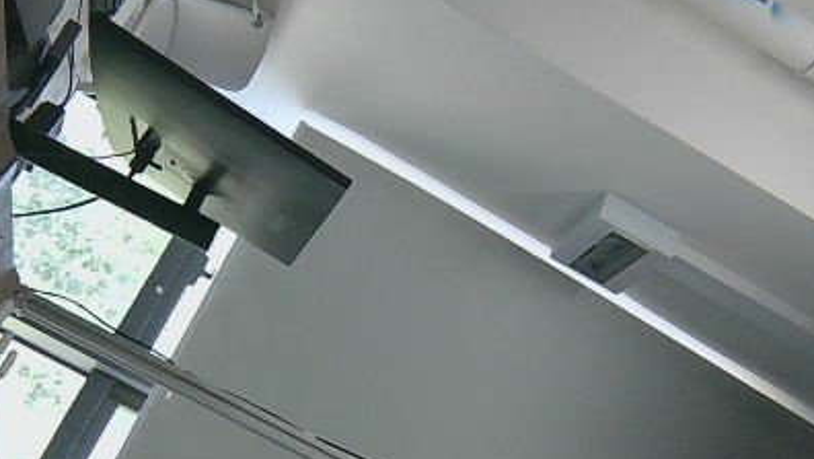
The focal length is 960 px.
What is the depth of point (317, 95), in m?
2.809
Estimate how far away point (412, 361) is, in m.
2.768
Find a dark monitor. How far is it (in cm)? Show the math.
Position in the image: (225, 161)
Endpoints: (94, 78), (317, 225)
Span in pixels = √((317 − 94)² + (225 − 78)²) = 267 px
True span ≈ 31.2 cm
Depth = focal length × true span / span in pixels = 960 × 31.2 / 267 = 112.2 cm
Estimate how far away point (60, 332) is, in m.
1.384
